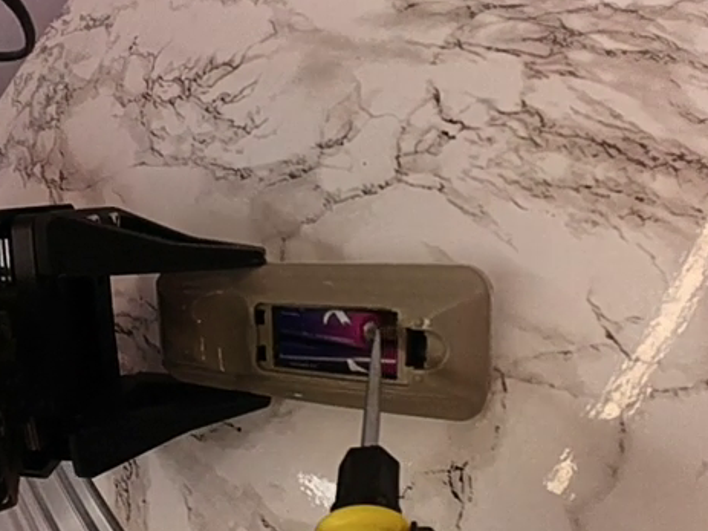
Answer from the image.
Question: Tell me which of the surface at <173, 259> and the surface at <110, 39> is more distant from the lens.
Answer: The surface at <110, 39>

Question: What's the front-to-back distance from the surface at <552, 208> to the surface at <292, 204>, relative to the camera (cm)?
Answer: Roughly 5.3 centimetres

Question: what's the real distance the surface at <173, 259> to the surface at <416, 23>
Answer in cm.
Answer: Roughly 16.1 centimetres

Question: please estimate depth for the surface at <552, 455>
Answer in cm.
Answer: Roughly 15.2 centimetres

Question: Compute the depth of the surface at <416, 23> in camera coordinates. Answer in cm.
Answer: Roughly 23.7 centimetres

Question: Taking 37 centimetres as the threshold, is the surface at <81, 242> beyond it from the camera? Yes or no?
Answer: No

